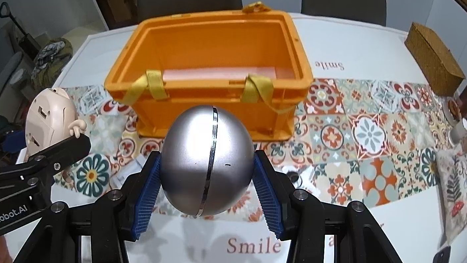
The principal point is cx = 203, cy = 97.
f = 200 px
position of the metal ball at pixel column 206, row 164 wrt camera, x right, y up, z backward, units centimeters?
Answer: 0.0, -2.9, -9.4
